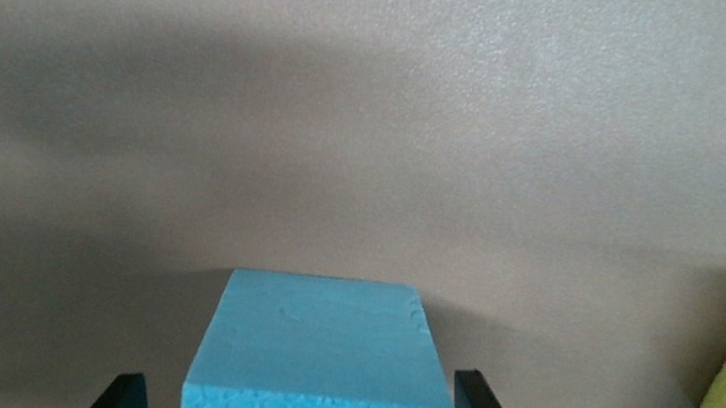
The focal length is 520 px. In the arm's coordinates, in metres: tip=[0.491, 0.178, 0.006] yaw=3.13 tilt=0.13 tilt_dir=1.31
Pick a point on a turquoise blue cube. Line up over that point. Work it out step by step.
Turquoise blue cube: pixel (317, 396)
Going straight down, the gripper lands at: (304, 359)
Gap right in the picture ≈ 0.009 m
Gap up in the picture ≈ 0.028 m, after correcting for the viewing angle (in raw pixels, the point is below the landing spot)
Picture right, in the arm's axes = (cos(yaw), sin(yaw)) = (cos(3.13), sin(3.13)) = (-1.000, 0.012)
Picture up, in the arm's axes = (-sin(yaw), cos(yaw)) = (-0.012, -1.000)
Move = gap right * picture right + gap up * picture up = 0.009 * (-1.000, 0.012) + 0.028 * (-0.012, -1.000) = (-0.009, -0.028) m
Goal = tip + move = (0.491, 0.178) + (-0.009, -0.028) = (0.482, 0.150) m
Length of the move = sqrt((-0.009)^2 + (-0.028)^2) = 0.029 m
Already lined up (within 0.02 m)? 0.029 >= 0.02, so no
